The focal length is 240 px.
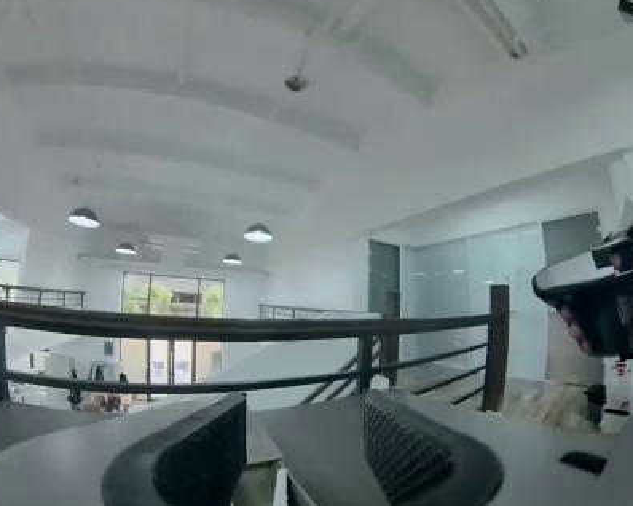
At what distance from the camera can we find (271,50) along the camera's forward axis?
249.0cm

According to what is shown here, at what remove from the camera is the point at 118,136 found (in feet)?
11.958

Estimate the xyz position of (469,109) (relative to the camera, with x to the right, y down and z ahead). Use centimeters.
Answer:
(186.1, -177.9, 248.8)

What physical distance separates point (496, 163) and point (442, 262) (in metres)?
3.091

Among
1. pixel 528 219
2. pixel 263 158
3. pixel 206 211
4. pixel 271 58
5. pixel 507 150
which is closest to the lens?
pixel 507 150

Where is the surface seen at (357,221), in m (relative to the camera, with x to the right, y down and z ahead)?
(0.734, -0.569, 4.256)

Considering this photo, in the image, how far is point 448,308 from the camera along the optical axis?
460.8 cm

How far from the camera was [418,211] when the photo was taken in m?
3.099

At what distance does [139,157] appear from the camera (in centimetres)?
401.1

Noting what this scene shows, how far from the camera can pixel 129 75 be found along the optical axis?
252.6cm

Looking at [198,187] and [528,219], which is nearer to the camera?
[528,219]

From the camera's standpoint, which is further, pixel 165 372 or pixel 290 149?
pixel 165 372

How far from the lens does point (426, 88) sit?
9.223ft

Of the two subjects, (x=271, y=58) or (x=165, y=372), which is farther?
(x=165, y=372)

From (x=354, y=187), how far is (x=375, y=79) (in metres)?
1.950

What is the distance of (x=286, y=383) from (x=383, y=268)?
14.886ft

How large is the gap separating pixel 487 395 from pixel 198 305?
24.776 ft

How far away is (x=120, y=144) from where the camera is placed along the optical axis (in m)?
3.681

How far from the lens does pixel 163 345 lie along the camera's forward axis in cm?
756.1

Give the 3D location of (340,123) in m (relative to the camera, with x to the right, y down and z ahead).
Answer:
(0.403, -2.157, 3.810)

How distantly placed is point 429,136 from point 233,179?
4145 mm

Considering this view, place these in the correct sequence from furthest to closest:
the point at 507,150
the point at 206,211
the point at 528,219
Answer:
1. the point at 206,211
2. the point at 528,219
3. the point at 507,150

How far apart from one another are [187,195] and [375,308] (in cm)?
508.9
